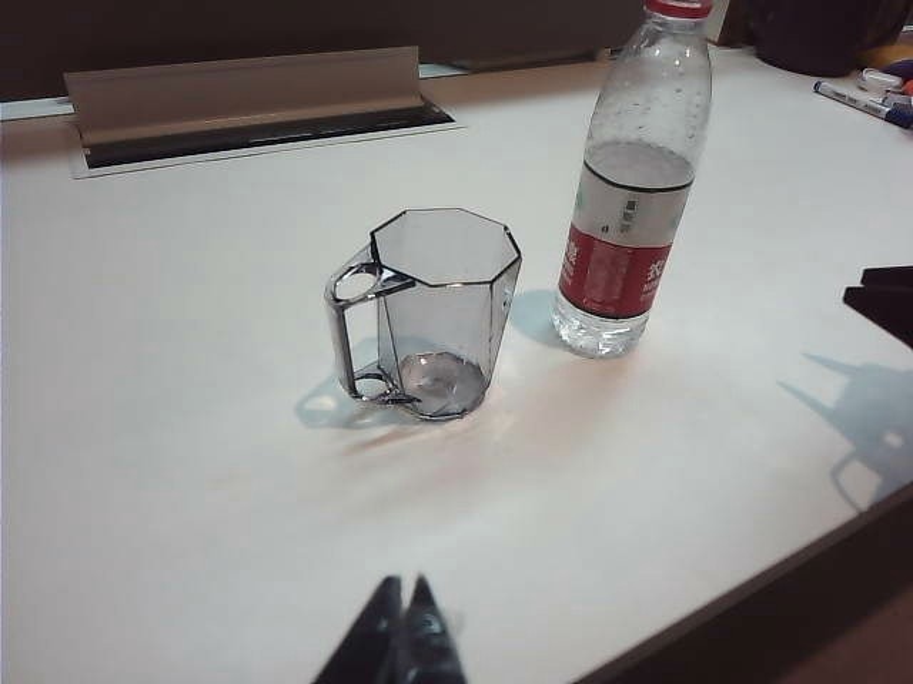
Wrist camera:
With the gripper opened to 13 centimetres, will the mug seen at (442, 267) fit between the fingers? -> yes
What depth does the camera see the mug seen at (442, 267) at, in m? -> approximately 0.370 metres
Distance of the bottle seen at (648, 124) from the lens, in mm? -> approximately 347 millimetres
